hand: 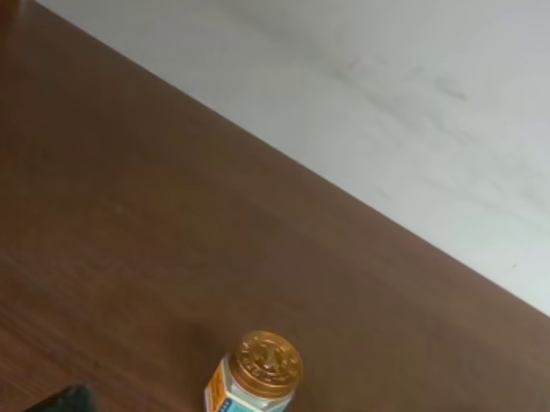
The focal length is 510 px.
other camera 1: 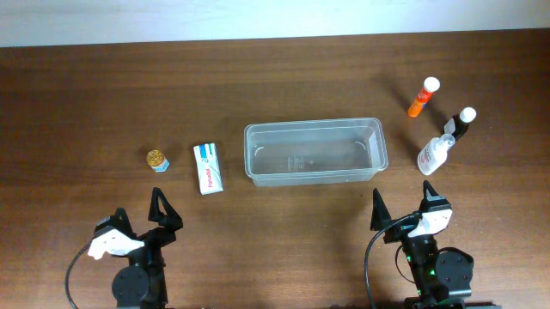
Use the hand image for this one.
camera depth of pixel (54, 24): 0.676 metres.
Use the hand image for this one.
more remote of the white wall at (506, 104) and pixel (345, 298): The white wall at (506, 104).
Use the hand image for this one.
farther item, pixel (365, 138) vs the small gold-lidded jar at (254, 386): Pixel (365, 138).
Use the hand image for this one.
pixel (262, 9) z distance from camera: 0.590 metres.
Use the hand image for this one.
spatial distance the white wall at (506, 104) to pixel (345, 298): 0.288 metres.
